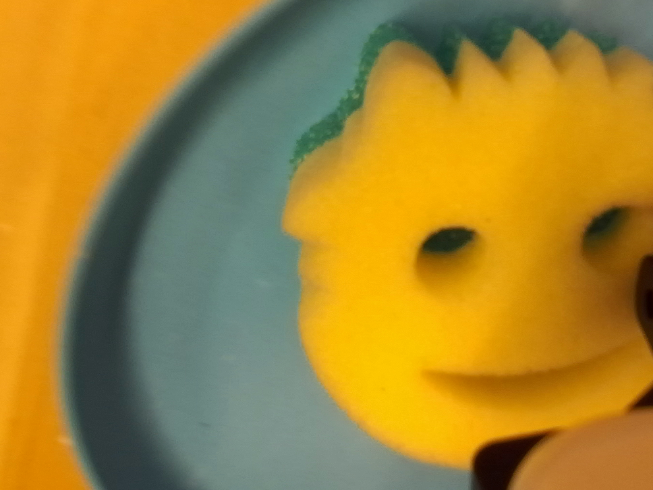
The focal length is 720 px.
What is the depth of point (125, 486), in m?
0.191
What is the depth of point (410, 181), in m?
0.137
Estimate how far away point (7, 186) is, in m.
0.160
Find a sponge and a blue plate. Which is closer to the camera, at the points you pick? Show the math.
Sponge: pixel (517, 295), depth ≈ 15.6 cm
Blue plate: pixel (185, 362), depth ≈ 19.4 cm
Compare the depths: 15.6 < 19.4
Closer to the camera: sponge
